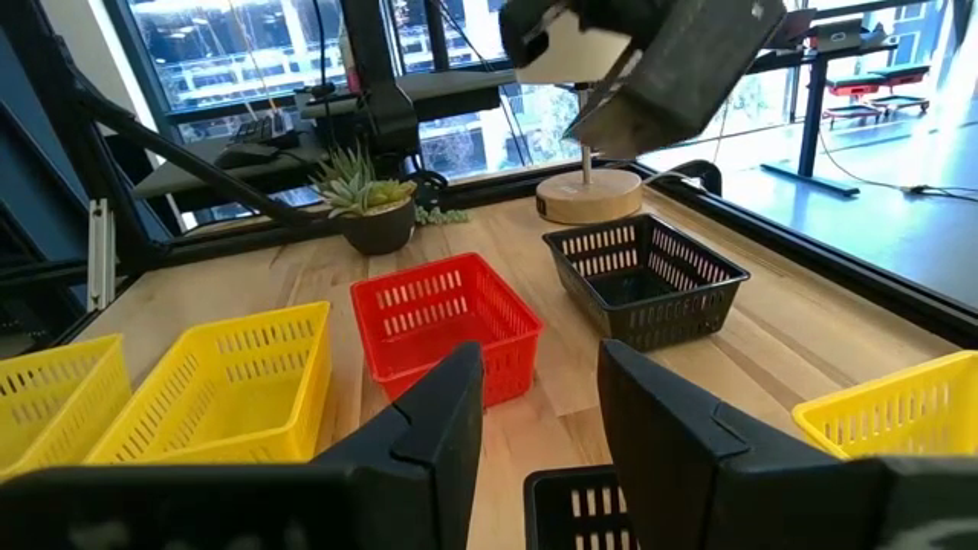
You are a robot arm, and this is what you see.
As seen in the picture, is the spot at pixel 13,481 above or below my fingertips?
In the picture, the spot at pixel 13,481 is below the fingertips.
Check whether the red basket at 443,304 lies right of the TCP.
no
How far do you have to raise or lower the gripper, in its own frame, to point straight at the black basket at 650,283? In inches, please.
You'd move 4.5in down.
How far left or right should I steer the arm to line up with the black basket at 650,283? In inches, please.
About 5.3in to the right, I think.
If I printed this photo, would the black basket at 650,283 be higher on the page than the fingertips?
Yes.
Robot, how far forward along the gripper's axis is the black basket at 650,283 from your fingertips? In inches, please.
13.5in along the approach axis.
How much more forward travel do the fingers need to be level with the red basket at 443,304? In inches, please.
Approximately 12.4in.
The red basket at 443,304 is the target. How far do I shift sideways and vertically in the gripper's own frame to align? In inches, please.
It's 2.3in to the left and 4.9in down in the gripper's frame.
